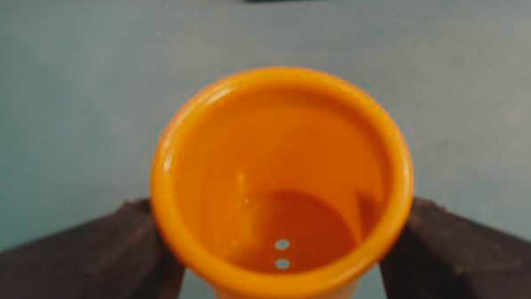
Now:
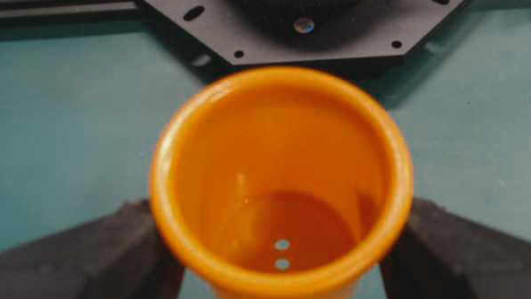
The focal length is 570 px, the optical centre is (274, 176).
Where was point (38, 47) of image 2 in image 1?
out of view
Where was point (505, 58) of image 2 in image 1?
out of view
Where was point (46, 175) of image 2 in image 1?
[84, 53]
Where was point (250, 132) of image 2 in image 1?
moved
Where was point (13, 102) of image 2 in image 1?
[52, 0]
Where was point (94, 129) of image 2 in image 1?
[122, 19]
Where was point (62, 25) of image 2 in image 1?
out of view
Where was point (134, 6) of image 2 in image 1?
out of view
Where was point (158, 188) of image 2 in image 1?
moved
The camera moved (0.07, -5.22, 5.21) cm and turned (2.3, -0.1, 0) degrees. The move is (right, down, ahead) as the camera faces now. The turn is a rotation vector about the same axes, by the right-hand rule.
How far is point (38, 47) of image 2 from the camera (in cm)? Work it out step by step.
Same point in image 1: out of view, so can't triangulate
Estimated depth ≈ 30.0 cm
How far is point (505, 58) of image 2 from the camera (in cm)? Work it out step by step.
Same point in image 1: out of view, so can't triangulate
Estimated depth ≈ 26.9 cm
